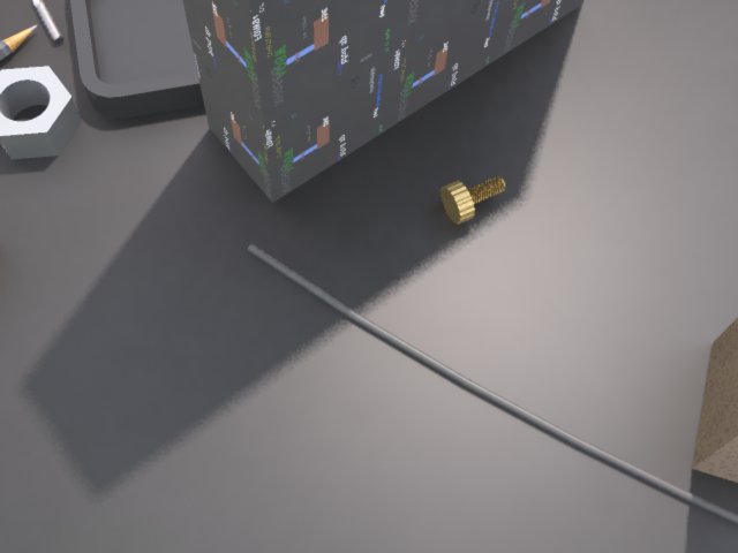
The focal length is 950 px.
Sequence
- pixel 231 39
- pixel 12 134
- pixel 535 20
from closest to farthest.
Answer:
pixel 231 39 → pixel 12 134 → pixel 535 20

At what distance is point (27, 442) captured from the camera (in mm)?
399

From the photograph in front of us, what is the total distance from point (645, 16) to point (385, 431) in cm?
27.2

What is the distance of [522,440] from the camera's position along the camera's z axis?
1.335ft

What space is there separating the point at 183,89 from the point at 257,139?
2.81 inches

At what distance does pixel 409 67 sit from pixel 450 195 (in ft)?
0.204

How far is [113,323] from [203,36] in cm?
13.3

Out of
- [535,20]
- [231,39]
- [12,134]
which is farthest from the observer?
[535,20]

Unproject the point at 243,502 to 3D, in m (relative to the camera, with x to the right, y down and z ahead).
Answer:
(-0.052, 0.094, 0.392)

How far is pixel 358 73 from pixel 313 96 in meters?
0.025

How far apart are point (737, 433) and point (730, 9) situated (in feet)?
0.868

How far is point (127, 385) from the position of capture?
1.351 feet

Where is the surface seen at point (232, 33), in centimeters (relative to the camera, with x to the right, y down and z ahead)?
(-5.2, -9.3, 36.2)

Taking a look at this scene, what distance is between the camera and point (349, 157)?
46.6 centimetres

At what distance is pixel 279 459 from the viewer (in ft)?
1.312

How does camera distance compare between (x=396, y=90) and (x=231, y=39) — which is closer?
(x=231, y=39)

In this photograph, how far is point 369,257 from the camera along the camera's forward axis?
44.3cm

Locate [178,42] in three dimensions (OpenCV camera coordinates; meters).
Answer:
(-0.099, -0.121, 0.490)

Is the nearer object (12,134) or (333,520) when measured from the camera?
(333,520)

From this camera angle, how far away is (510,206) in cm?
45.7

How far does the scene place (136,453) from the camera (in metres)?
0.399

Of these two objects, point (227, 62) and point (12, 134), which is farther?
point (12, 134)

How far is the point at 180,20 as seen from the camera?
49.6 centimetres
